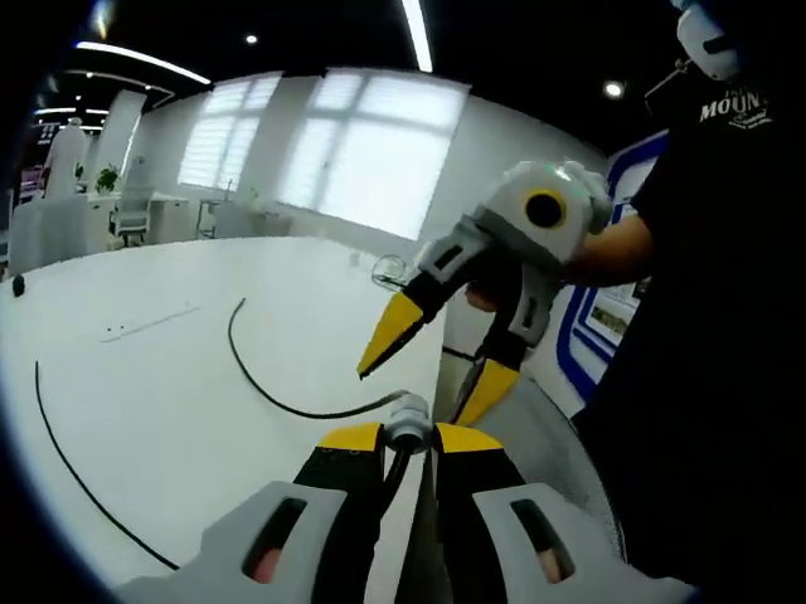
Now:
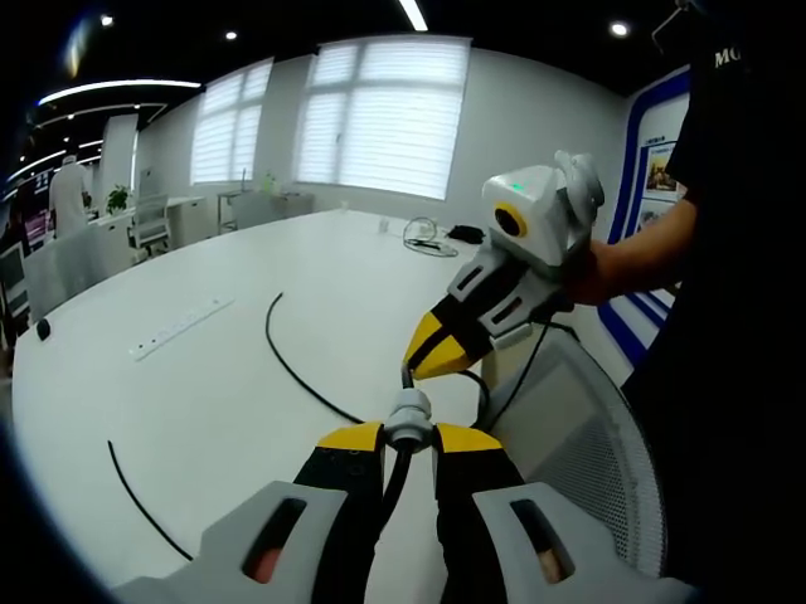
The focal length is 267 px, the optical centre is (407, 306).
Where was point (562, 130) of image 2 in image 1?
hidden
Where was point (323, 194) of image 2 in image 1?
[301, 219]
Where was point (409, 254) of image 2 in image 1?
[375, 289]
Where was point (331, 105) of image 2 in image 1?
[326, 131]
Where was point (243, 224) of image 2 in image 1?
[221, 234]
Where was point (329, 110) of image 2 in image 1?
[322, 135]
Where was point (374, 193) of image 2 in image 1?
[351, 225]
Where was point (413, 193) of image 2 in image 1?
[388, 231]
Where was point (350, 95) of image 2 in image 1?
[345, 124]
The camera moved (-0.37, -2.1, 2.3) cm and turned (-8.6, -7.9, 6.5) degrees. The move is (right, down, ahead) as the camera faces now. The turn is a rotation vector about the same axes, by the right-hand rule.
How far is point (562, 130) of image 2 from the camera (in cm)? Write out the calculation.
In image 1: hidden, so can't triangulate
Depth by eye: about 170.6 cm
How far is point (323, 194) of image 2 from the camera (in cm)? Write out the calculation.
In image 1: (301, 219)
Lens distortion: too large to triangulate
Depth by eye: about 269.1 cm
